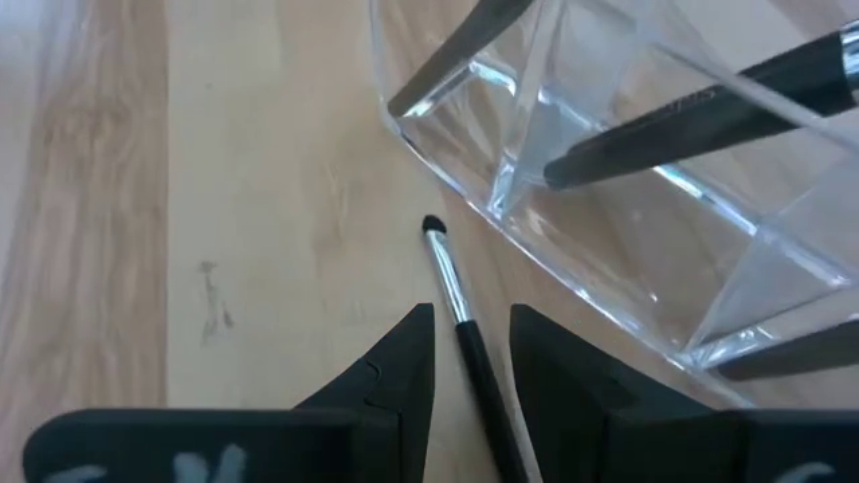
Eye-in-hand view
**Question:** In this wrist-cam shot, should you move up or down to point straight at the thin dark stick-handled makeup brush at (473, 348)? Reply in plain English.
**Answer:** Nudge it down.

**Question:** How far is the thin dark stick-handled makeup brush at (473, 348) from where the picture was taken? A rough figure will do. Reply in plain English.
**Answer:** Around 5 inches.

